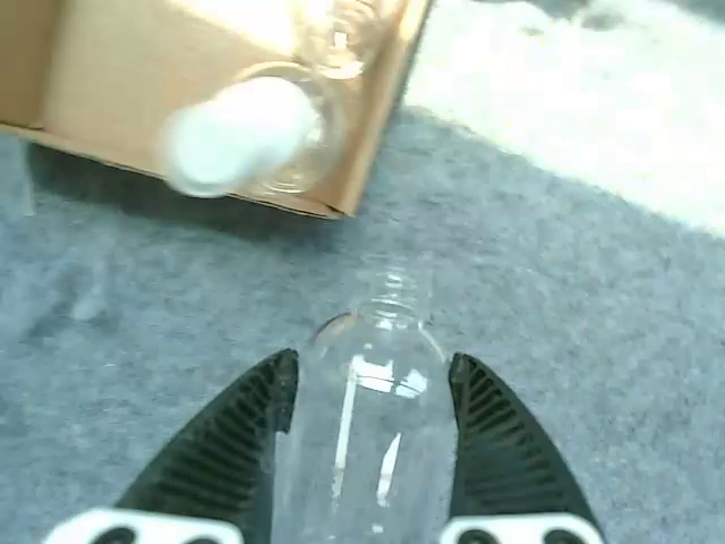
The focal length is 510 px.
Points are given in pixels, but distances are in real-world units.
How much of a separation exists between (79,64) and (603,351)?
28.5 centimetres

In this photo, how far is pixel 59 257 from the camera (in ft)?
0.781

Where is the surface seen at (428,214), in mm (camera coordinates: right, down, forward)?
(26, -28, 248)

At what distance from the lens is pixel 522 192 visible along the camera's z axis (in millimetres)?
249

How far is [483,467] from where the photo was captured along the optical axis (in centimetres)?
8.9

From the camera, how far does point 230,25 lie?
0.228m

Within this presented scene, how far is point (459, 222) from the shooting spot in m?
0.249

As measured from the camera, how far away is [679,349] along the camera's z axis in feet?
0.883

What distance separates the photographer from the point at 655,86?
9.71 inches

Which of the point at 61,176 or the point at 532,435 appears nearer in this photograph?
the point at 532,435

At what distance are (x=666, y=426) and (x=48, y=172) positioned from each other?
33.4 cm

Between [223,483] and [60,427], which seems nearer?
[223,483]

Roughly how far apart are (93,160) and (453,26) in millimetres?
176

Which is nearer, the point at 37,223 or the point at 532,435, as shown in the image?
the point at 532,435

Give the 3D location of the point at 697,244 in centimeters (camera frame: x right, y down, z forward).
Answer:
(16.3, -1.4, 26.0)

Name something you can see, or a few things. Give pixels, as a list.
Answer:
- clear held bottle [368, 453]

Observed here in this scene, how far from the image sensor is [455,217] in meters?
0.249

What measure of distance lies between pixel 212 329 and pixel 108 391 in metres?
0.059
